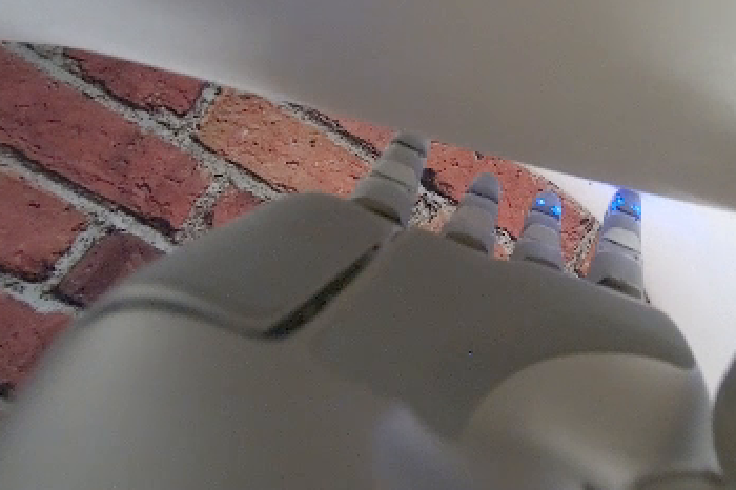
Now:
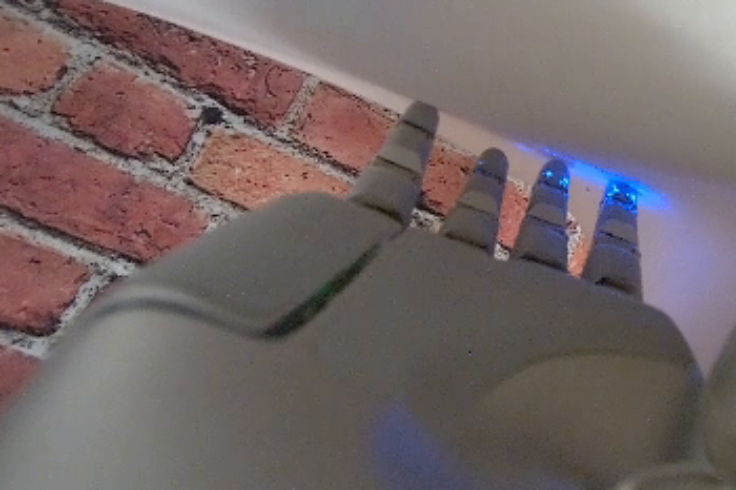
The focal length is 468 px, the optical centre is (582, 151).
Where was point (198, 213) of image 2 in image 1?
[201, 171]
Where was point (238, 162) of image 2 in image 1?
[246, 123]
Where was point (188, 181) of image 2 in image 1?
[194, 138]
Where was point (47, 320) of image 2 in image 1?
[41, 267]
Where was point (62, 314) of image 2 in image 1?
[56, 261]
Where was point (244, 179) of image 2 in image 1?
[251, 141]
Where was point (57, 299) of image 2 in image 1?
[53, 246]
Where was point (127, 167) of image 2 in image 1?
[134, 117]
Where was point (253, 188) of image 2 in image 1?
[259, 151]
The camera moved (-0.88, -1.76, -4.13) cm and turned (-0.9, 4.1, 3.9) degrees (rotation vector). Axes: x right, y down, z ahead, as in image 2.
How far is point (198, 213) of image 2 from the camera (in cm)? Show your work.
In image 1: (201, 171)
Lens distortion: small
Corrected for the turn = (201, 171) rotated by (0.9, -4.1, -3.9) degrees = (144, 193)
Parallax in x = 144 - 198 = -54 px
Pixels from centre = 144 - 582 = -438 px
Depth = (focal length × move right - pixels from centre × move ahead) / parallax = (468 × (-0.88) - (-438) × (-4.13)) / (-54) = (-411.84 - 1808.94) / (-54) = -2220.78 / (-54) = 41.1 cm
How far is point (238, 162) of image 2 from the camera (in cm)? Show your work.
In image 1: (246, 123)
Lens distortion: small
Corrected for the turn = (246, 123) rotated by (0.9, -4.1, -3.9) degrees = (191, 139)
Parallax in x = 191 - 238 = -47 px
Pixels from centre = 191 - 582 = -391 px
Depth = (focal length × move right - pixels from centre × move ahead) / parallax = (468 × (-0.88) - (-391) × (-4.13)) / (-47) = (-411.84 - 1614.83) / (-47) = -2026.67 / (-47) = 43.1 cm
